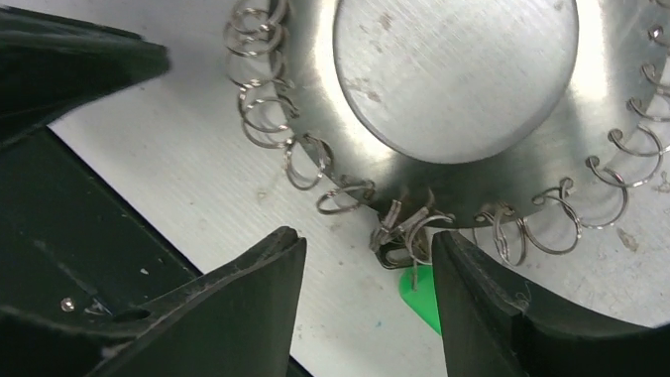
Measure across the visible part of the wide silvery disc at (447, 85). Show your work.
True size: about 12.9 cm
Edge pixels: (293, 85), (651, 85)
Size in the image = 651 - 293 = 358 px
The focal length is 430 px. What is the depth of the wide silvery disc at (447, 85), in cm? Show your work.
Distance = focal length * true size / size in the image = 430 * 12.9 / 358 = 15.5 cm
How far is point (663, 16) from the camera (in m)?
0.136
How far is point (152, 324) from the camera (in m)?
0.062
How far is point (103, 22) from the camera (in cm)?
18.8
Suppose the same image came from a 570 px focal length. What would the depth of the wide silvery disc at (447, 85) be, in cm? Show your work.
Distance = focal length * true size / size in the image = 570 * 12.9 / 358 = 20.5 cm
